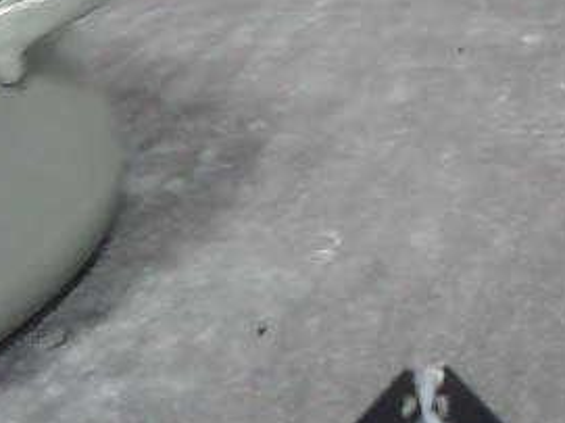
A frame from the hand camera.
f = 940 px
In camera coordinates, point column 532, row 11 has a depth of 21.0 inches.
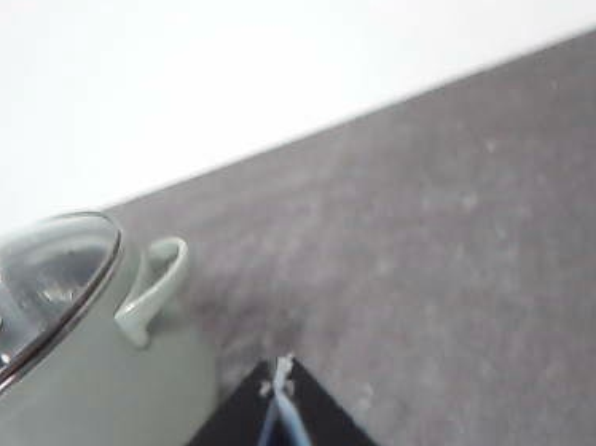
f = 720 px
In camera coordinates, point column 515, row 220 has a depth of 19.6 inches.
